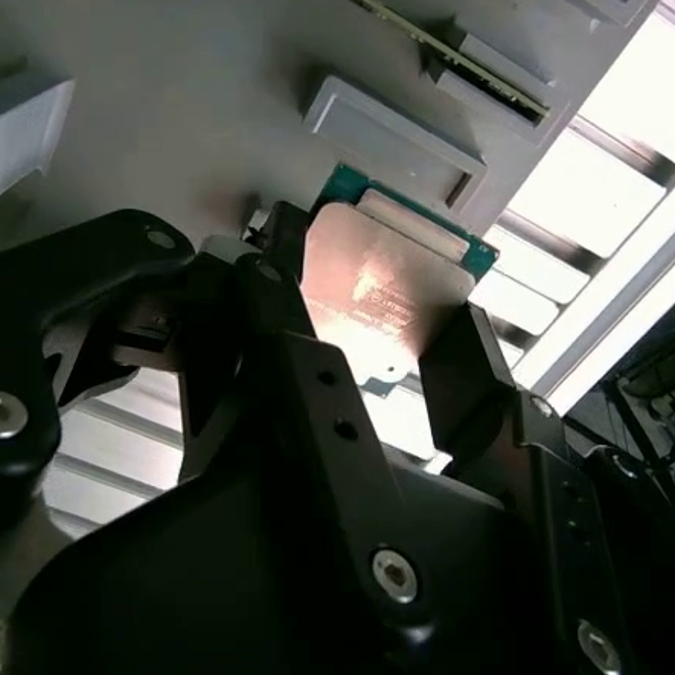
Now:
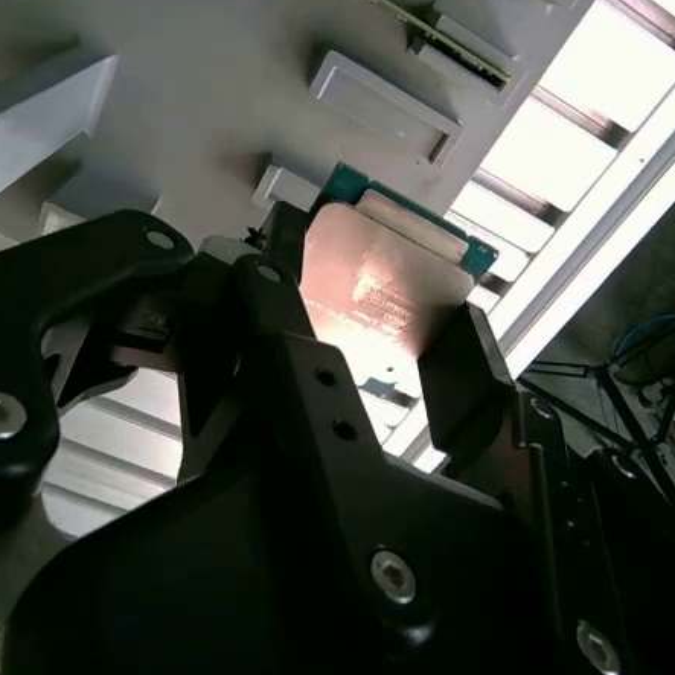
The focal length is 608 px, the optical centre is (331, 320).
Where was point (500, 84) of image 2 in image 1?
[536, 118]
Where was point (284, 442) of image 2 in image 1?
on the gripper
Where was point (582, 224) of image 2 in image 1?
[622, 272]
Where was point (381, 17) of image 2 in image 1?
[391, 37]
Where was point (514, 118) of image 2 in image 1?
[547, 152]
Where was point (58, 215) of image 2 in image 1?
hidden
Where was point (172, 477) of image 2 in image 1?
hidden
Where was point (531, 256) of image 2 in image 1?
[561, 307]
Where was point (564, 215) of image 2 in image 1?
[601, 261]
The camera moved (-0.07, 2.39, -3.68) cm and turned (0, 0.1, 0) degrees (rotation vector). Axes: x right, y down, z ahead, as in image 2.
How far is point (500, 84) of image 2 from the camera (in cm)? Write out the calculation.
Match in image 1: (536, 118)
Lens distortion: small
Corrected for the turn = (536, 118) rotated by (0, -0.1, 0) degrees = (535, 118)
Parallax in x = 535 − 500 = 35 px
Pixels from centre = 535 − 331 = 204 px
Depth = (focal length × move right − pixels from centre × move ahead) / parallax = (608 × (-0.07) − 204 × (-3.68)) / 35 = (-42.56 − (-750.72)) / 35 = 708.16 / 35 = 20.2 cm
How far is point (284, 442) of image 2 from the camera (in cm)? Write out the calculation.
Match in image 1: it moves with the camera, so can't triangulate
Depth ≈ 7.7 cm
